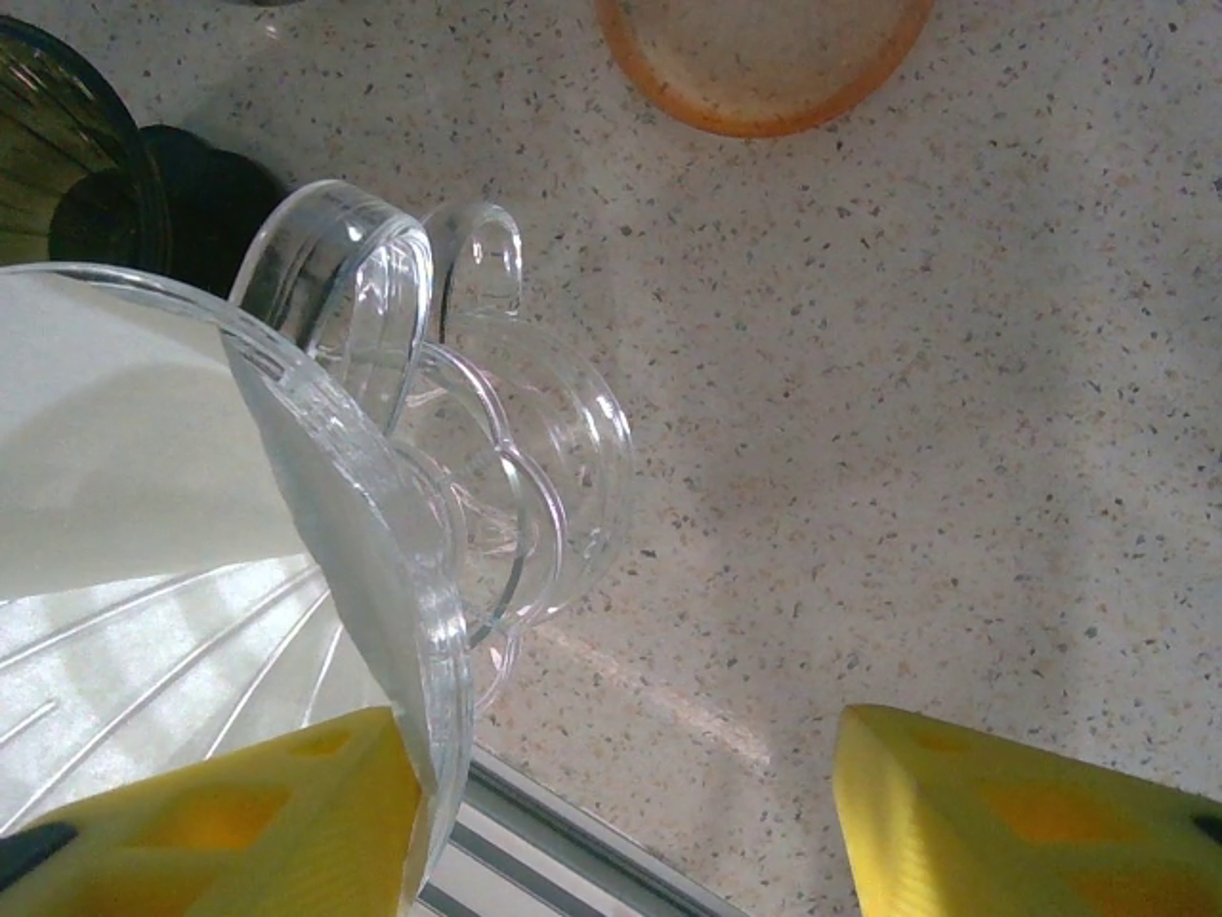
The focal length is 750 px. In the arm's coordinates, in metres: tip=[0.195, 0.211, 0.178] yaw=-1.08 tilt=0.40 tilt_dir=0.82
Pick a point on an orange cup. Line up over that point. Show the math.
Orange cup: pixel (764, 58)
Where the gripper would land: (688, 527)
Gap right in the picture ≈ 0.026 m
Gap up in the picture ≈ 0.154 m
Picture right, in the arm's axes = (cos(yaw), sin(yaw)) = (cos(-1.08), sin(-1.08)) = (0.471, -0.882)
Picture up, in the arm's axes = (-sin(yaw), cos(yaw)) = (0.882, 0.471)
Move = gap right × picture right + gap up × picture up = 0.026 × (0.471, -0.882) + 0.154 × (0.882, 0.471) = (0.148, 0.050) m
Target = tip + move = (0.195, 0.211) + (0.148, 0.050) = (0.343, 0.261) m
Length of the move = √(0.148² + 0.050²) = 0.156 m
Lined up before the move (within 0.02 m)? 0.156 ≥ 0.02, so no
